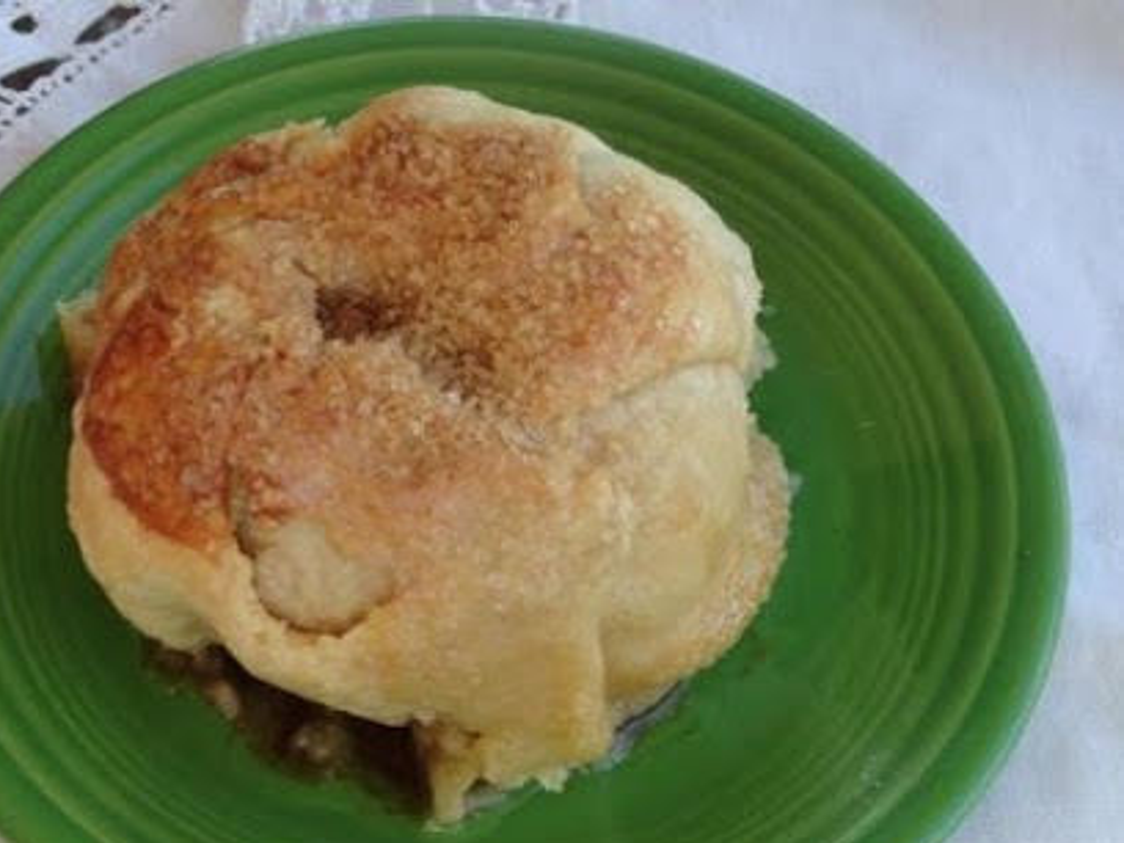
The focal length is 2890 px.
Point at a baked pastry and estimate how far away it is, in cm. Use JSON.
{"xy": [433, 431], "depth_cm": 39.0}
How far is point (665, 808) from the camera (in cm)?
41.1
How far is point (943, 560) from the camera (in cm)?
43.0
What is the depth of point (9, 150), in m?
0.500
